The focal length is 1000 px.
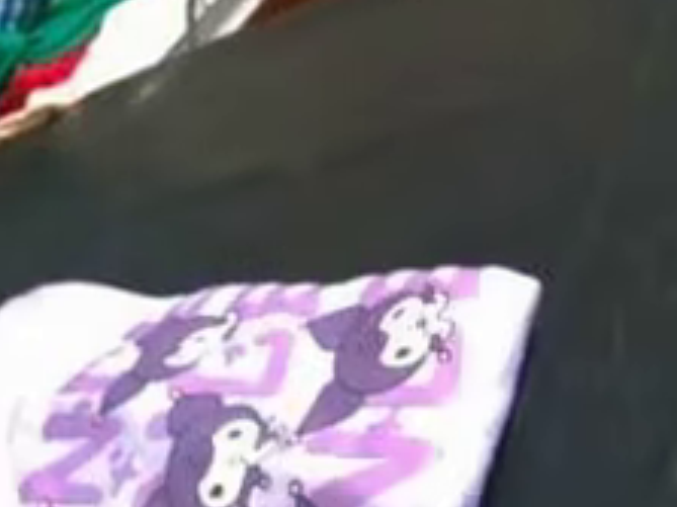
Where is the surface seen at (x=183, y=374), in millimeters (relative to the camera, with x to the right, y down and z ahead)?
(-45, 36, 294)

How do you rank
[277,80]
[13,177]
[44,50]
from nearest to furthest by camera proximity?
[277,80] → [13,177] → [44,50]

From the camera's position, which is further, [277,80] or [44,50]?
[44,50]

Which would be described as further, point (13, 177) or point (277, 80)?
point (13, 177)

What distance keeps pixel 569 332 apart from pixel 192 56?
0.508m

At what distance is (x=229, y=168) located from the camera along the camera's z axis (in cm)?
53.3

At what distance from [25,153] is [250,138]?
31.7cm

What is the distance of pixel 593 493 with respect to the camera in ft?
0.767

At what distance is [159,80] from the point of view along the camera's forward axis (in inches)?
28.85

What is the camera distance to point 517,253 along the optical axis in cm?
33.0

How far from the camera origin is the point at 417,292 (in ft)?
0.867

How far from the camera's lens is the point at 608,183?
332 millimetres

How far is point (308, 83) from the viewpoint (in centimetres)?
56.1

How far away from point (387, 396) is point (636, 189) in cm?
12.7

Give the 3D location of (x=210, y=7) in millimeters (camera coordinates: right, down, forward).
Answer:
(-114, -220, 934)

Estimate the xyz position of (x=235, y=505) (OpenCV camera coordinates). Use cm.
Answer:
(-2.5, 6.2, 24.4)

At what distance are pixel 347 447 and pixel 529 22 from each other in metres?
0.282

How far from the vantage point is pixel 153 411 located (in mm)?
289

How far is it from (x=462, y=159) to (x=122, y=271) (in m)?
0.194

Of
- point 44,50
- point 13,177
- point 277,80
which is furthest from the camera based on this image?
point 44,50

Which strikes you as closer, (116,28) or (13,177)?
(13,177)

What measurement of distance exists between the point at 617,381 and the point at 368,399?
2.66 inches

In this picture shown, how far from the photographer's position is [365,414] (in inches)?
9.55
